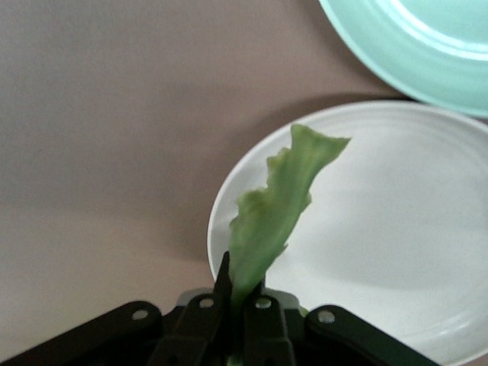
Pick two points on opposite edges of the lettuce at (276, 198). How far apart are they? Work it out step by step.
True size: about 6.1 cm
Opposite edges: (229, 277), (317, 131)
Size in pixels = sqrt((317 - 229)^2 + (277 - 131)^2) = 170 px
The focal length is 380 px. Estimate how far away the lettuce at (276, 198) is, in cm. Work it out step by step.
Depth = focal length * true size / size in pixels = 380 * 6.1 / 170 = 13.6 cm
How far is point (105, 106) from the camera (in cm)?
23.1
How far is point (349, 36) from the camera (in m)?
0.168
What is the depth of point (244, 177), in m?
0.214
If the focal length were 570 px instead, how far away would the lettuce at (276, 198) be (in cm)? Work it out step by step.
Depth = focal length * true size / size in pixels = 570 * 6.1 / 170 = 20.5 cm
